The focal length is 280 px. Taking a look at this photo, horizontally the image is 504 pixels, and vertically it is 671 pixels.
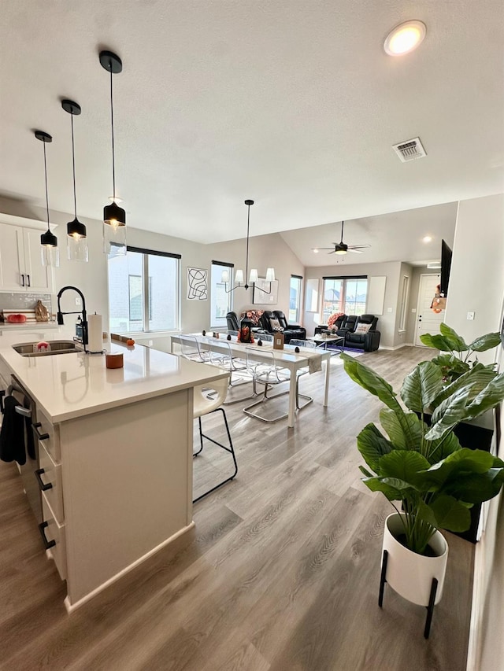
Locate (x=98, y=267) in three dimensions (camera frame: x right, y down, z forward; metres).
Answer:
(-2.87, -1.26, 5.21)

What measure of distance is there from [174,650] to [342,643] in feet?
2.28

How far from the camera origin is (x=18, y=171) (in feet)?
10.5

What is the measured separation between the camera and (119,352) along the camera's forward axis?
2.00 m

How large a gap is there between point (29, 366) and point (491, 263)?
483 centimetres

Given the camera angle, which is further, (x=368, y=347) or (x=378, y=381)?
(x=368, y=347)

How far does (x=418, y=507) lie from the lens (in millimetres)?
1104

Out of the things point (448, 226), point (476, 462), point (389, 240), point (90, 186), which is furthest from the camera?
point (389, 240)

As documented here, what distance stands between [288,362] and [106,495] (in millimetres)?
2176

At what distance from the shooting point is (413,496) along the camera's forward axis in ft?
3.74

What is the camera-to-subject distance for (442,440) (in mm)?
1181

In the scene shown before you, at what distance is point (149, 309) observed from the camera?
6160 mm

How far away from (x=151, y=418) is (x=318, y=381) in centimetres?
398

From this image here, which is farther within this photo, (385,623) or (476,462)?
(385,623)

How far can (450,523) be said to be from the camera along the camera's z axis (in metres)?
1.01

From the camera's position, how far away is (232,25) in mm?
1402

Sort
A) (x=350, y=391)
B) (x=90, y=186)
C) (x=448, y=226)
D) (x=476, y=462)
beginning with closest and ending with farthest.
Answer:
(x=476, y=462), (x=90, y=186), (x=350, y=391), (x=448, y=226)

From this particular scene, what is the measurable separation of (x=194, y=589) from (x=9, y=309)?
4625mm

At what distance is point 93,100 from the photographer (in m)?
1.98

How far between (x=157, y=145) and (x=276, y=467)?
3.06 meters

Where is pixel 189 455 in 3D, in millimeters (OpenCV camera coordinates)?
(-363, 699, 1622)

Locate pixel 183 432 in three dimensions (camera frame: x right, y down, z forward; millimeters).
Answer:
(-386, 543, 1567)

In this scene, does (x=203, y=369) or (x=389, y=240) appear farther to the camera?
(x=389, y=240)
